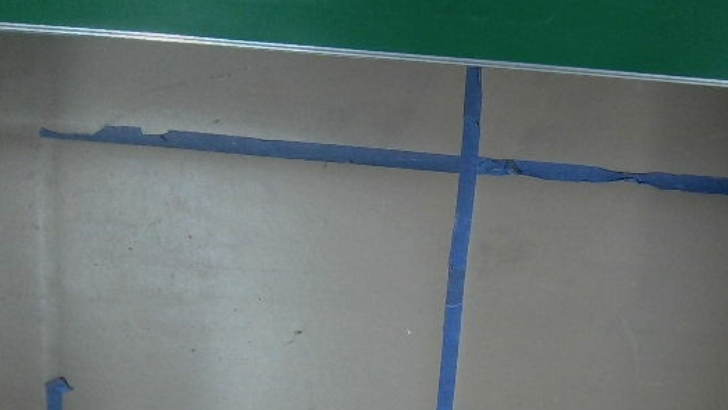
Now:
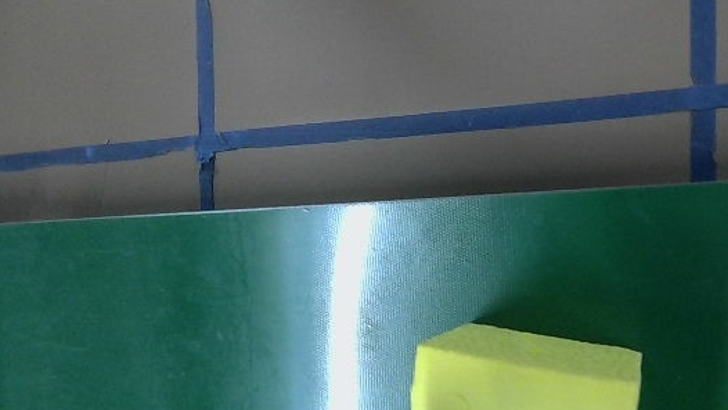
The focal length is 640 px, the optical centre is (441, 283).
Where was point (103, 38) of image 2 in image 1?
out of view
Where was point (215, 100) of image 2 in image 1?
out of view
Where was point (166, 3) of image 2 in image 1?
out of view
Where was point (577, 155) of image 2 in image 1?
out of view
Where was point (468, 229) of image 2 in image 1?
out of view
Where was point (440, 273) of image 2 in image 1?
out of view
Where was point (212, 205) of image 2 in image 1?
out of view
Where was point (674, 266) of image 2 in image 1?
out of view
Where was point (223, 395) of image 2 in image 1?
out of view
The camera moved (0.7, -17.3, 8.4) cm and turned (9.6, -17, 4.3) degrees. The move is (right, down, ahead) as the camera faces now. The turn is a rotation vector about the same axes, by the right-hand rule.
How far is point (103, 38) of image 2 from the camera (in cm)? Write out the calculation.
Same point in image 1: out of view, so can't triangulate
Depth by eye ≈ 34.6 cm
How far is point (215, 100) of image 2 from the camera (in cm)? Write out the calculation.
Same point in image 1: out of view, so can't triangulate
Depth by eye ≈ 32.8 cm
